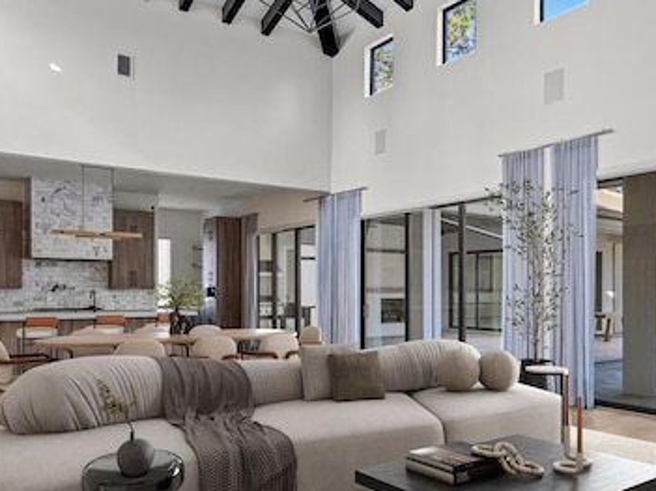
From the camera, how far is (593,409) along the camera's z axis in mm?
5651

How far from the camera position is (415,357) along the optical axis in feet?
14.5

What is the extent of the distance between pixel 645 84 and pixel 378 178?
385 cm

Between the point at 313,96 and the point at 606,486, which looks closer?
the point at 606,486

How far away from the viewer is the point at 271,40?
9282 mm

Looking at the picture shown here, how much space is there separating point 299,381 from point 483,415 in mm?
1195

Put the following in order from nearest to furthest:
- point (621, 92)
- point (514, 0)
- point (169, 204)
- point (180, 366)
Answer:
point (180, 366) < point (621, 92) < point (514, 0) < point (169, 204)

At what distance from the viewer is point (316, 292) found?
9.67m

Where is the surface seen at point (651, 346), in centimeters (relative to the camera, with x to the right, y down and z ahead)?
(294, 92, 551)

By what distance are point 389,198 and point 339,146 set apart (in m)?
1.50

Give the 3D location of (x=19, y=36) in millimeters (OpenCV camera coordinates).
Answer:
(-3480, -2344, 7353)

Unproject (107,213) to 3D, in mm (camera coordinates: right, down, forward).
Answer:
(-3252, -448, 9361)

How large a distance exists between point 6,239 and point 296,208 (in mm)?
4404

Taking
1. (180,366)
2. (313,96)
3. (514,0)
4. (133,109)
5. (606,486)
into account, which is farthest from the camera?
(313,96)

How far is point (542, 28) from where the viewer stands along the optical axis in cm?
644

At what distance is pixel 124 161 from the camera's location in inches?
311

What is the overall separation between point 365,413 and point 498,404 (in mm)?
965

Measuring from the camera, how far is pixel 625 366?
576 cm

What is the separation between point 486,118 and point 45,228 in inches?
247

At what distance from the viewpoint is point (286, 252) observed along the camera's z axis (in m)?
10.9

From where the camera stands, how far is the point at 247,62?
9.02m

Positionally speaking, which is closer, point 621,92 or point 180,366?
point 180,366

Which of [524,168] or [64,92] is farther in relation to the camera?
[64,92]
